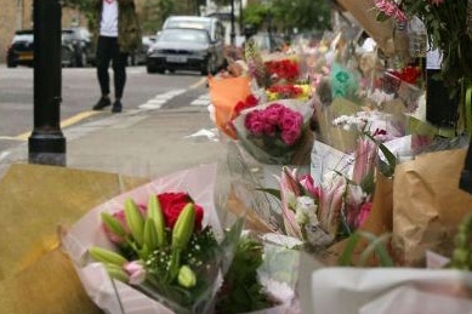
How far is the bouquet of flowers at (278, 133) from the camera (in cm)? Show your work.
Edges: (235, 132), (312, 132)
Physical size ≈ 30.4 cm
Apparent size = 312 − 235 = 77 px
Focal length ≈ 1200 px
Depth = focal length × physical size ÷ apparent size = 1200 × 30.4 ÷ 77 = 473.8 cm
